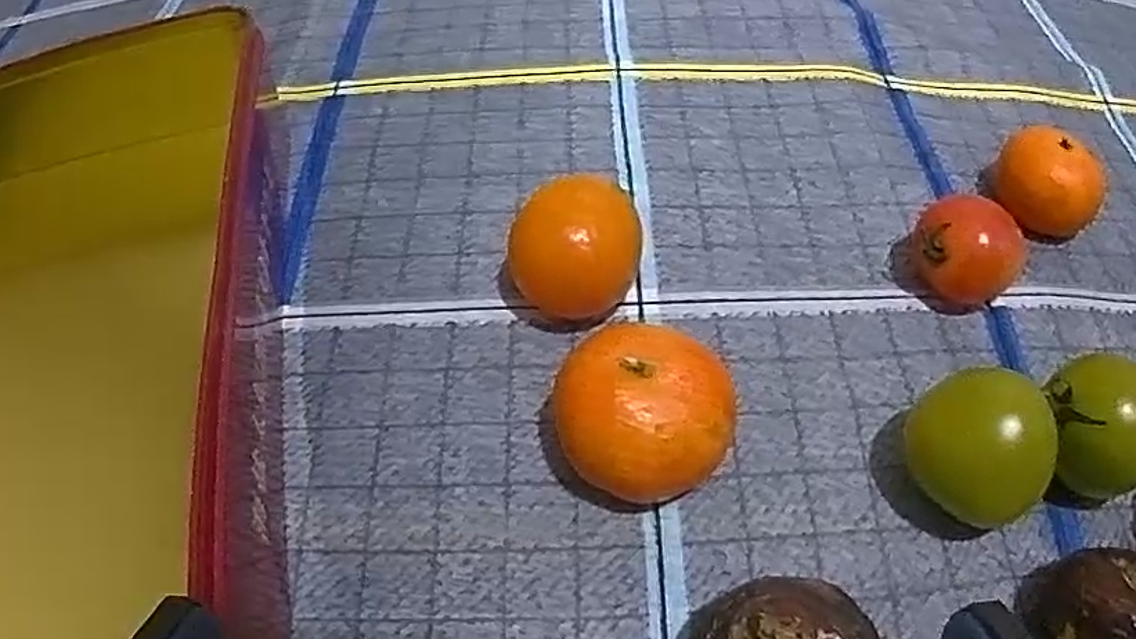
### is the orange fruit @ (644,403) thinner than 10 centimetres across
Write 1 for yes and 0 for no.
1

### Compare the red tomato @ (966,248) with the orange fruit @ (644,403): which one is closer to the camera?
The orange fruit.

